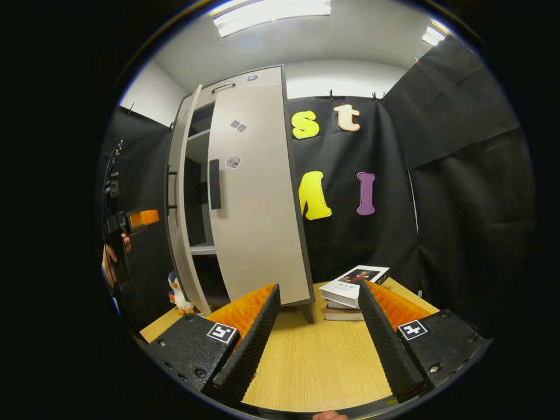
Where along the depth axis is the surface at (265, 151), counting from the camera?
434 mm.
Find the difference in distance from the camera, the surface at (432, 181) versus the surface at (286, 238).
227 mm.
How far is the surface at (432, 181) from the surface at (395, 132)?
451 mm.
